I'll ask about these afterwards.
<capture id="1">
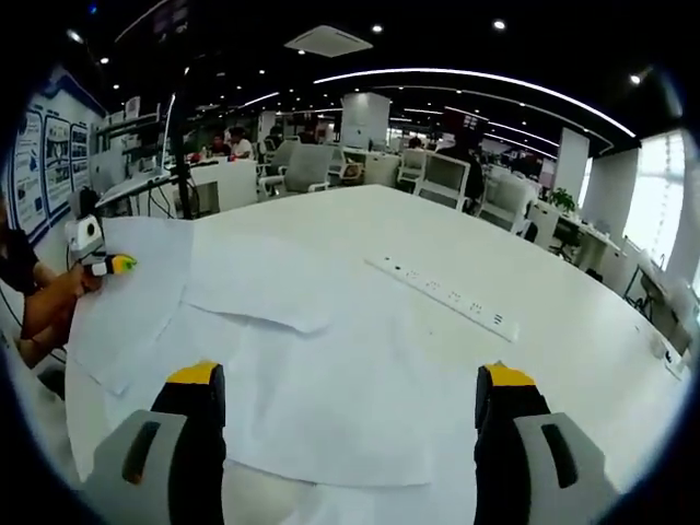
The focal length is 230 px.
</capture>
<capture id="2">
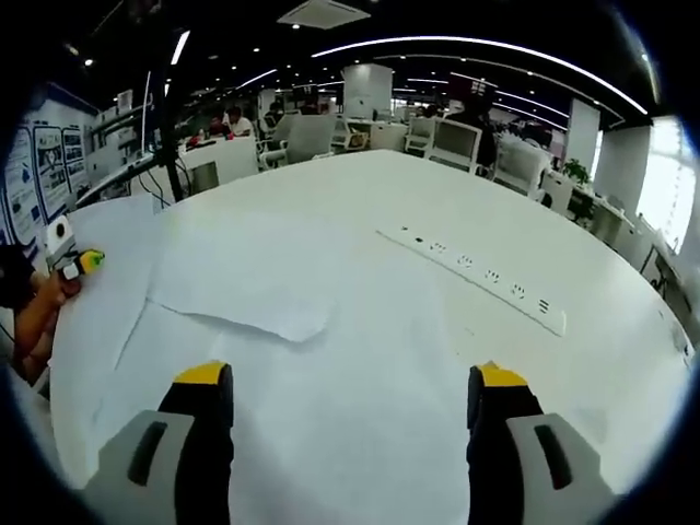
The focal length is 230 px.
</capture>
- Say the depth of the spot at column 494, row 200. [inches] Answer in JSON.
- {"estimate_in": 19.5}
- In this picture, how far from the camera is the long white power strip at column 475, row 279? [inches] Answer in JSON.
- {"estimate_in": 9.9}
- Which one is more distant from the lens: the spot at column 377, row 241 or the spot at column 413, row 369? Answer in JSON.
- {"estimate": "spot at column 377, row 241"}
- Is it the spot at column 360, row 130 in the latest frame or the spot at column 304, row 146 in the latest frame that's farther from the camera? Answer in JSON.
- {"estimate": "spot at column 360, row 130 in the latest frame"}
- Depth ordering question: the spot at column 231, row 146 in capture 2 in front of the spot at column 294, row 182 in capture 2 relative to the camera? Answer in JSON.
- {"estimate": false}
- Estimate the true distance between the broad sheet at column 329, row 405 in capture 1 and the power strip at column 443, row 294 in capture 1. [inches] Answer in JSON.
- {"estimate_in": 9.9}
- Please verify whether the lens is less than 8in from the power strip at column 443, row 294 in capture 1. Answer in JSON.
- {"estimate": false}
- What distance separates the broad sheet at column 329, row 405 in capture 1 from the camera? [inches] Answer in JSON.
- {"estimate_in": 7.3}
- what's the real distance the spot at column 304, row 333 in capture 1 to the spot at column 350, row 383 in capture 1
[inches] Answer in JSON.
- {"estimate_in": 3.3}
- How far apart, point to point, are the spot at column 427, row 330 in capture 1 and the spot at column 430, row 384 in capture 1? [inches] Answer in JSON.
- {"estimate_in": 3.2}
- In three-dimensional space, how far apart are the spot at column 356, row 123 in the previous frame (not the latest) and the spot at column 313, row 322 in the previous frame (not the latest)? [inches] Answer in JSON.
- {"estimate_in": 247.6}
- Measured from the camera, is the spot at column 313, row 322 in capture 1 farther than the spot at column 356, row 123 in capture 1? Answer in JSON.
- {"estimate": false}
